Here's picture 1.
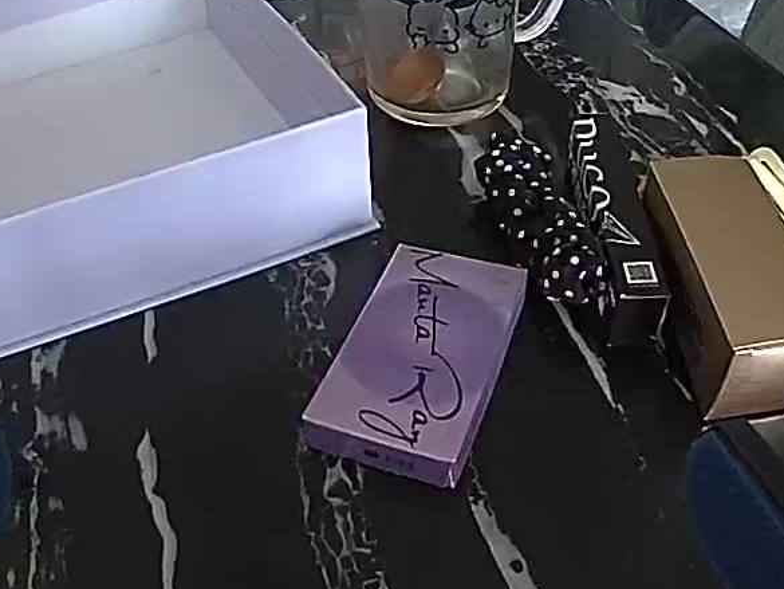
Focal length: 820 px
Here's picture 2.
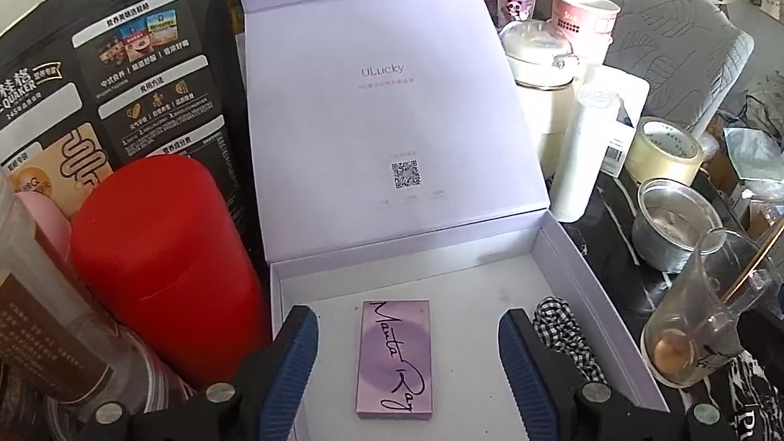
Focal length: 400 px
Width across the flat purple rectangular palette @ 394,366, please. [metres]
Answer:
approx. 0.050 metres
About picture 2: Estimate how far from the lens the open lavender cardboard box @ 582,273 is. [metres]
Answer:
approx. 0.271 metres
